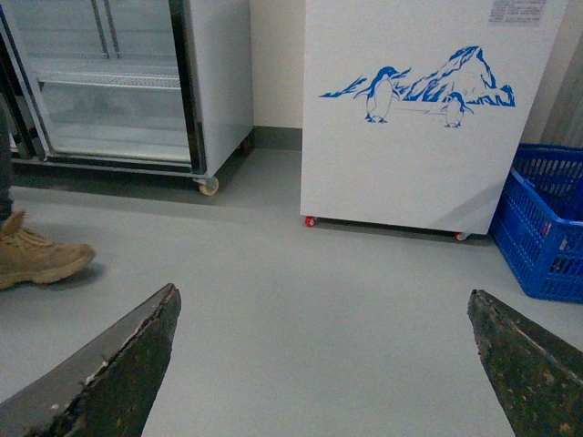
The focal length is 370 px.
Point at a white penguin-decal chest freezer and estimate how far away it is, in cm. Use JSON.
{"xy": [420, 90], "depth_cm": 78.5}
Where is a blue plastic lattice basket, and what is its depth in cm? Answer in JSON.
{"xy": [537, 225], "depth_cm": 79.0}
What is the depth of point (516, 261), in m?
0.85
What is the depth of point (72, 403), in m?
0.06
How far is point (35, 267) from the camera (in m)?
0.81
